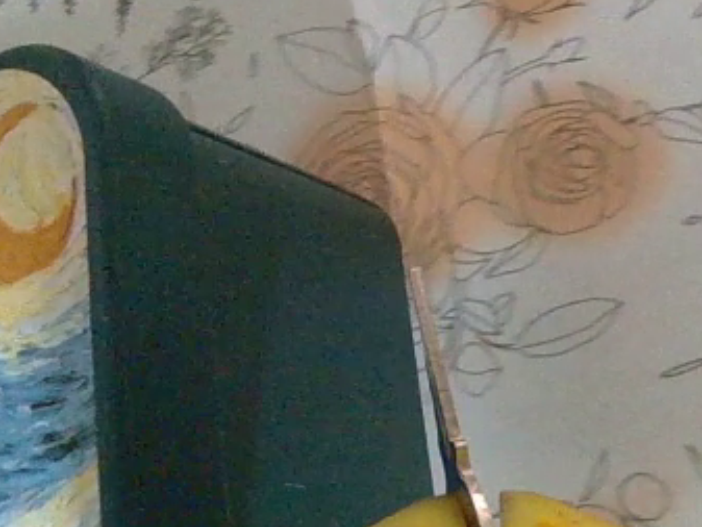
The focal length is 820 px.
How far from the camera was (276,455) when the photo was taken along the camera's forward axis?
10.5 cm

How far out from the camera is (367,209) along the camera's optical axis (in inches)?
6.09

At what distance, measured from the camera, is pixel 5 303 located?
9.2cm

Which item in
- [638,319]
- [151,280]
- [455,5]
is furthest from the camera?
[455,5]

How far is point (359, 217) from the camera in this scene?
0.484 ft

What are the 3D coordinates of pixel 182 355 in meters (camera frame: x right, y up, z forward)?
(-0.018, -0.010, 0.091)

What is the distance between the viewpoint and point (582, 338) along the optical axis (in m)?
0.145

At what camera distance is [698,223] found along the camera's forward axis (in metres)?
0.138

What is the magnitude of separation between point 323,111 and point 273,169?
0.191 feet

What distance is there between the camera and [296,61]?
182 millimetres

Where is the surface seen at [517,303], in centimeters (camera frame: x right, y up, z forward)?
(3.1, -0.7, 15.1)

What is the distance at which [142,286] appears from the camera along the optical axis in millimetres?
88

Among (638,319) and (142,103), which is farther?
(638,319)

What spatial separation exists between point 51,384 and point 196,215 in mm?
24

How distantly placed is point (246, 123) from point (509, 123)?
6.1 centimetres

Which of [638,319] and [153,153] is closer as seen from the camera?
[153,153]

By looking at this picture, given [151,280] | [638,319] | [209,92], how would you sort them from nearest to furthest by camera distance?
1. [151,280]
2. [638,319]
3. [209,92]

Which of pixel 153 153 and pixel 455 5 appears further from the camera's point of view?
pixel 455 5

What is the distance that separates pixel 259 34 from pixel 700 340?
11.7 centimetres

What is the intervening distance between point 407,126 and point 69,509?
0.346ft

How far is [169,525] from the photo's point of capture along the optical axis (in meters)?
0.085

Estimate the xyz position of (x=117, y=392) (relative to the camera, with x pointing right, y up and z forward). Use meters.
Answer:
(-0.022, -0.012, 0.083)

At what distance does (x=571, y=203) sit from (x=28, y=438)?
0.100m
